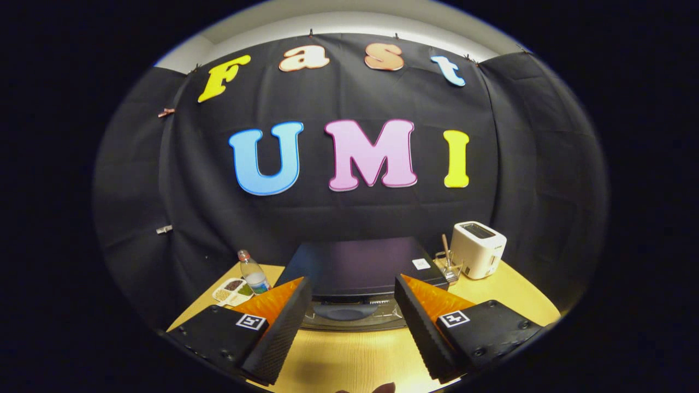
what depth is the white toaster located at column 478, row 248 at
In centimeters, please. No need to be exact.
43 centimeters, roughly.
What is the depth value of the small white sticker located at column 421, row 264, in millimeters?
It's 358 millimeters away.
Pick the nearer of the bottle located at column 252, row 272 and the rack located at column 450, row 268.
It's the bottle.
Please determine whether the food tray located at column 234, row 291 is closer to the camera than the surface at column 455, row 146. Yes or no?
Yes
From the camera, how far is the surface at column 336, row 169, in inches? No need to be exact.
Approximately 26 inches.
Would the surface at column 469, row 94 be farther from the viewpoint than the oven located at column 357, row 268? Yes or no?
Yes
